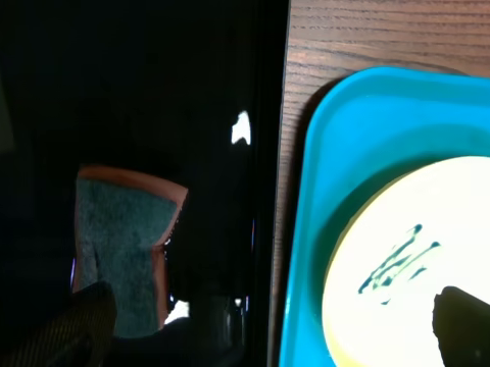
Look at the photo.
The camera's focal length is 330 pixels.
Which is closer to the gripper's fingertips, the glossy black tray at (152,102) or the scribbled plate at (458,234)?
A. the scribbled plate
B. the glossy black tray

B

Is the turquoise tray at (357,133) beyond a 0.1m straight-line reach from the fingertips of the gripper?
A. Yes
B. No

A

